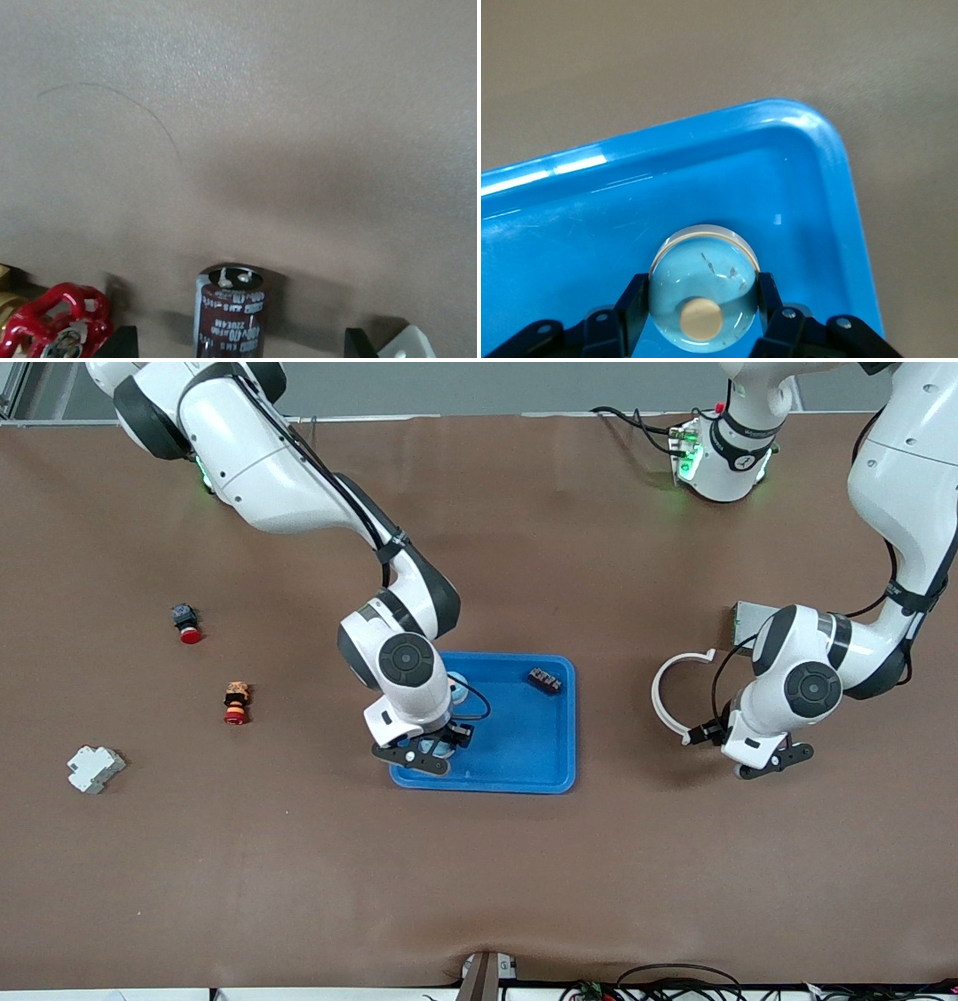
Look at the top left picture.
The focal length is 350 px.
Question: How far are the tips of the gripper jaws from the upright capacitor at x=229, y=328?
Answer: Approx. 4.0 cm.

